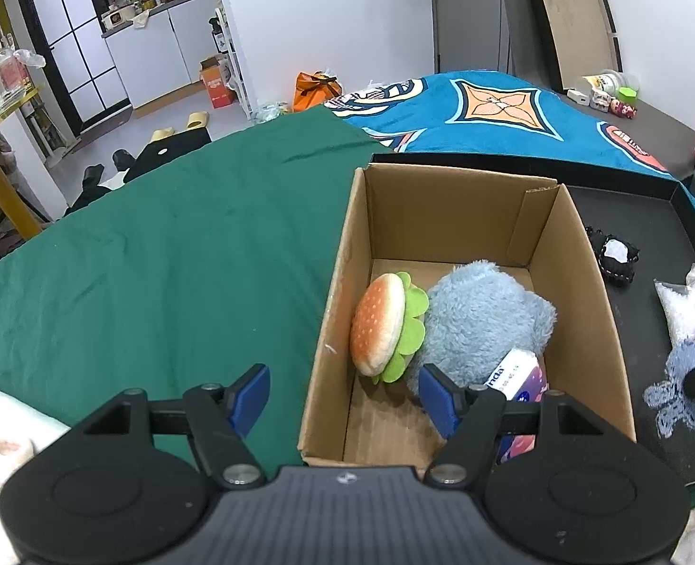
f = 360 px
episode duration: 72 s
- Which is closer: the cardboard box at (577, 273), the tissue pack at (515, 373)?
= tissue pack
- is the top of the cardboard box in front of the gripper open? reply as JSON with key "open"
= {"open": true}
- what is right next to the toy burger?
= a fluffy grey-blue plush
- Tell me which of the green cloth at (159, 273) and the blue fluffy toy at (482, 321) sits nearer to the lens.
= blue fluffy toy
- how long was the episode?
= 72 s
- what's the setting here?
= It's an indoor room with a green cloth-covered surface and a cabinet area in the background.
